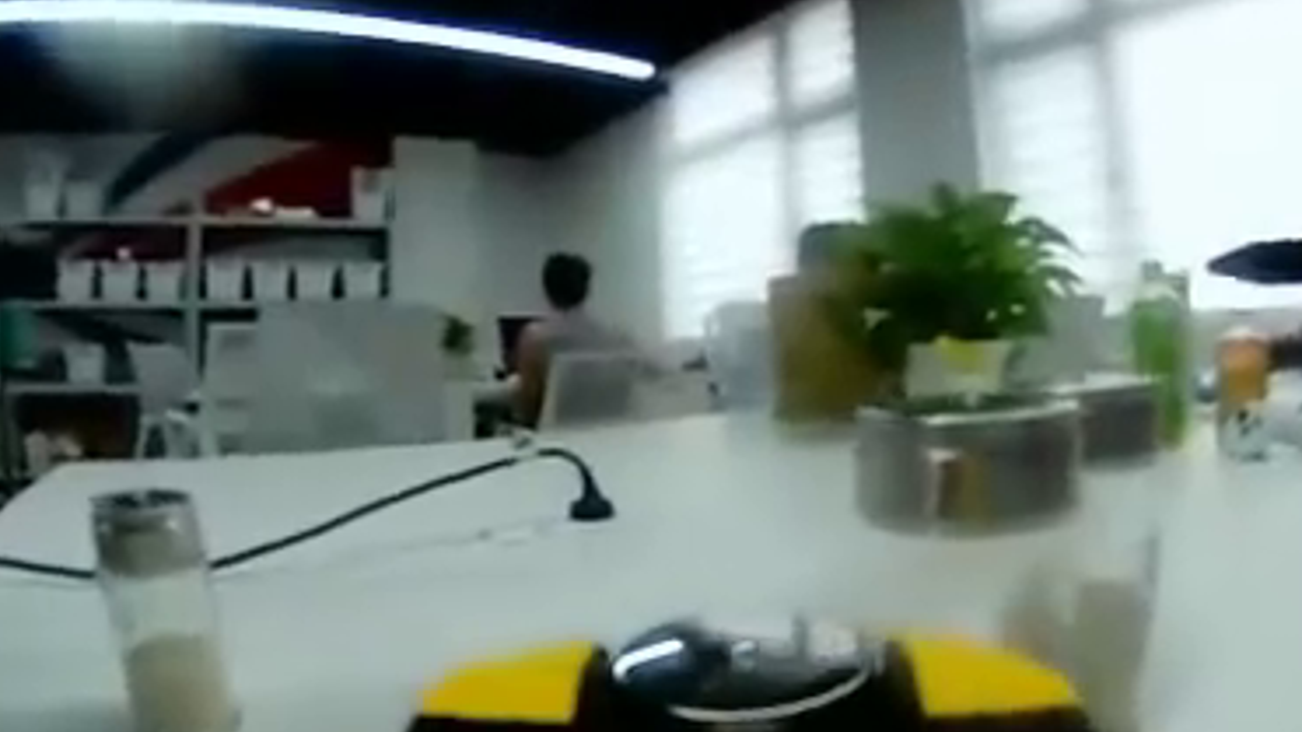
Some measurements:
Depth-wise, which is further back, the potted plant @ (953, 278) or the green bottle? the potted plant
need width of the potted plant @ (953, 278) 0.287m
